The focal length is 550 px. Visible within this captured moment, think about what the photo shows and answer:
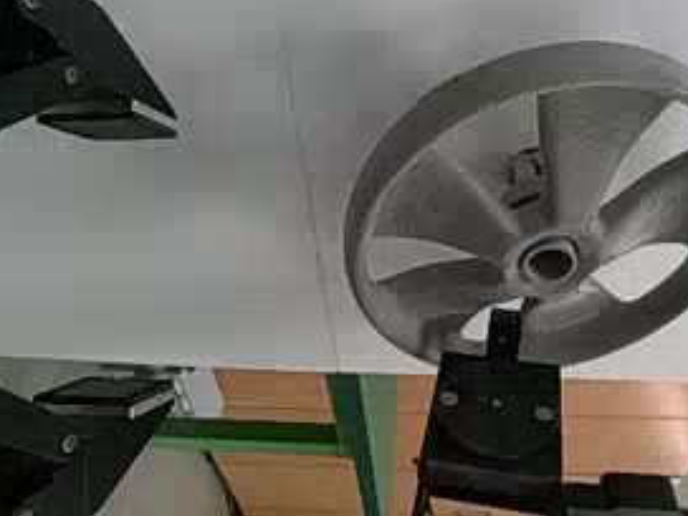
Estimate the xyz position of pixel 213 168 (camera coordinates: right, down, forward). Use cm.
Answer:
(-11.3, -8.0, 49.8)

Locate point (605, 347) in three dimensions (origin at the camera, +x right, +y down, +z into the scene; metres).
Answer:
(0.221, 0.076, 0.439)

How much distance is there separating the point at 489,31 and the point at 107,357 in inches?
23.38

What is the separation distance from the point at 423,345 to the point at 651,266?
24.8 cm

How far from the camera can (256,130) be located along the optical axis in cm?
46.5

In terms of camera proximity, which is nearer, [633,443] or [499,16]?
[499,16]

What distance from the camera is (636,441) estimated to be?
1.533 m

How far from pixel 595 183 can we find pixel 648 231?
77mm

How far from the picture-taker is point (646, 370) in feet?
1.970

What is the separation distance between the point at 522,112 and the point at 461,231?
12.5 cm

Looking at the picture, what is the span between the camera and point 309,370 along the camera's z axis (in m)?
0.679

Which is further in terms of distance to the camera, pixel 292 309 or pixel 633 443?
pixel 633 443

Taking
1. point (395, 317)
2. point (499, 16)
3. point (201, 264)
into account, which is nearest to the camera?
point (499, 16)

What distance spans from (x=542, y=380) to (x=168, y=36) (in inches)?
14.62

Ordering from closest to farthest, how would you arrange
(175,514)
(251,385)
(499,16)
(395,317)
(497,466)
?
(497,466), (499,16), (395,317), (251,385), (175,514)

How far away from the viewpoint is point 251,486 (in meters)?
1.916

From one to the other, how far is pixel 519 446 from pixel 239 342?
402 mm

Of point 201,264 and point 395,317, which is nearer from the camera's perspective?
point 395,317

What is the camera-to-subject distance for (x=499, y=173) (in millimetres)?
454

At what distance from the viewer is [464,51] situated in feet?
1.287

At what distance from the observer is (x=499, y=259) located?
0.369 m

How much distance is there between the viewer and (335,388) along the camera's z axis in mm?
722

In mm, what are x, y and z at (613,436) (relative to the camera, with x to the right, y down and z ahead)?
(793, 526, 1524)
